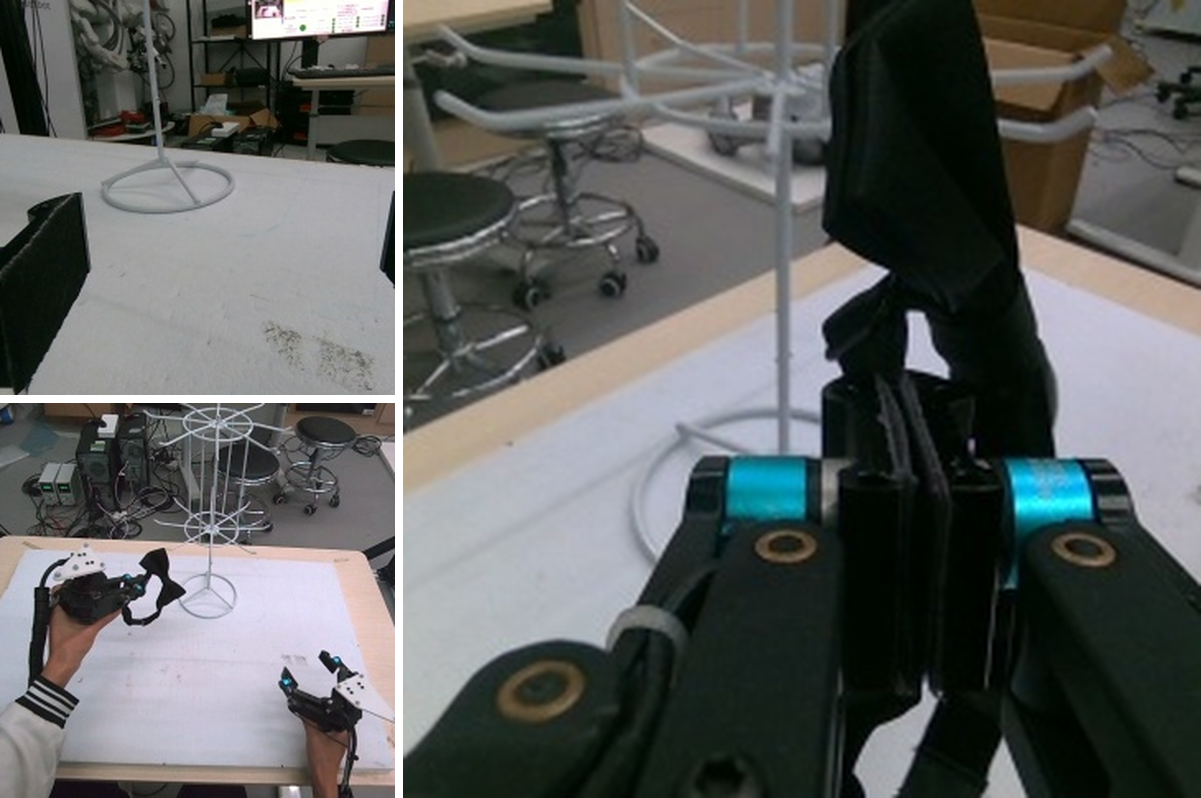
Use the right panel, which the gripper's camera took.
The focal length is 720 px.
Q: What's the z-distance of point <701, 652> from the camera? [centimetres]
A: 5.9 cm
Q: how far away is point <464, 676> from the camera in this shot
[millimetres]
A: 285 mm
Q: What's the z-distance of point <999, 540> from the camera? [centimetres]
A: 8.2 cm
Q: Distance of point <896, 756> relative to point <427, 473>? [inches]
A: 11.5 in
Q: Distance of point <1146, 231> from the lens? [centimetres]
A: 227.2 cm
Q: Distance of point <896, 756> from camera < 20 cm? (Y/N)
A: N
